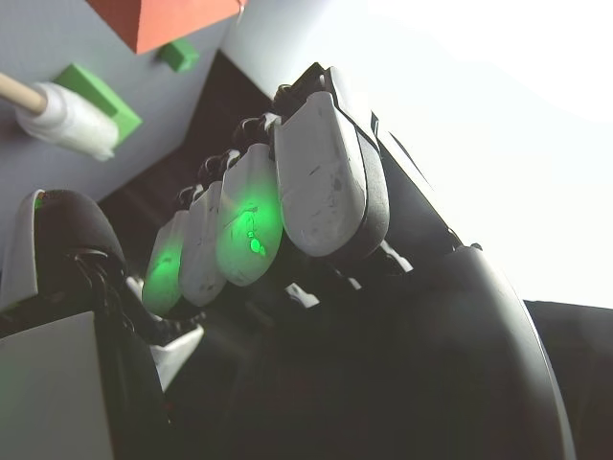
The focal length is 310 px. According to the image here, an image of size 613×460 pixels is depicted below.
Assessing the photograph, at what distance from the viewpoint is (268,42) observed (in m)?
0.565

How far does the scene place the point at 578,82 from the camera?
468 mm

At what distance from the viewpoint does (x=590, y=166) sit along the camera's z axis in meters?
0.542

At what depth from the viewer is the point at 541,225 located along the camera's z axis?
0.662m

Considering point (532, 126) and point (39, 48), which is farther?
point (532, 126)

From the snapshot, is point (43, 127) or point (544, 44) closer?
point (43, 127)

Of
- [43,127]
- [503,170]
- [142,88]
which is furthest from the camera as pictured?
[503,170]

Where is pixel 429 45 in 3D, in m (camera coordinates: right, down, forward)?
(0.165, -0.324, 0.511)

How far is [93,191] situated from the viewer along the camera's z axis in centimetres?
59.5

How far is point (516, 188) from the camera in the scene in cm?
62.6

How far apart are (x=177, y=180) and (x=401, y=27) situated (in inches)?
23.66

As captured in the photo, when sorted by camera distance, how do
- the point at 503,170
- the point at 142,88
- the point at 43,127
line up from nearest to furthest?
1. the point at 43,127
2. the point at 142,88
3. the point at 503,170

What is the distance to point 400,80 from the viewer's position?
0.559 m

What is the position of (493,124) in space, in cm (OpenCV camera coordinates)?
(29.5, -21.5, 56.1)

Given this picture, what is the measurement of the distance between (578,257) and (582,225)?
0.305 feet

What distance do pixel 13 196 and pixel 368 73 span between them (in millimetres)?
570

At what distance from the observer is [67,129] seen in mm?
254

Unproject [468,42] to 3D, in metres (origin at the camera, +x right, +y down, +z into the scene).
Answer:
(0.220, -0.316, 0.489)

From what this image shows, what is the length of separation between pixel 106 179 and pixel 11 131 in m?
0.302

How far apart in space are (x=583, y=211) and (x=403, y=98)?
1.347 ft

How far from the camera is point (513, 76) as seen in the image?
49.5cm

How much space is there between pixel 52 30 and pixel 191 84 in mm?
319

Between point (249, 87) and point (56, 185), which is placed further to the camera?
point (249, 87)
